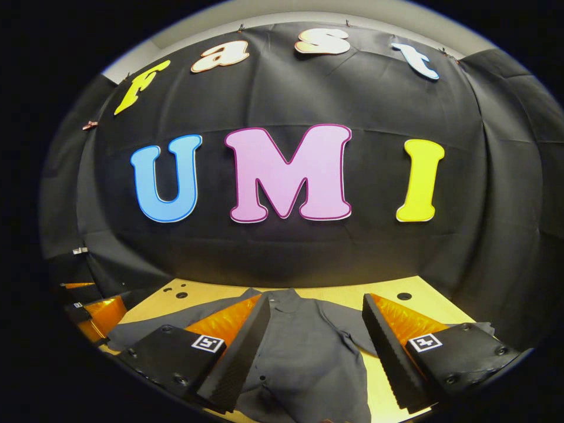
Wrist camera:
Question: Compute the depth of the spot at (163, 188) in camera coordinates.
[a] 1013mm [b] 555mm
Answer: b

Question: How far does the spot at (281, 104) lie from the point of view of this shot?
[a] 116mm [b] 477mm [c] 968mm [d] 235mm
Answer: b

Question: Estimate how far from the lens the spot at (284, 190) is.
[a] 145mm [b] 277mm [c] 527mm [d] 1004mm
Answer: c

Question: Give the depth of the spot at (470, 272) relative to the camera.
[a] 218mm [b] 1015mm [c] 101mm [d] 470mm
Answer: d

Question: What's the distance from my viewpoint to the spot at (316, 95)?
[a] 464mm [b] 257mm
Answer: a

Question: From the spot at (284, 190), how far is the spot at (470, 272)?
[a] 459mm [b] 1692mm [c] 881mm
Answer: c

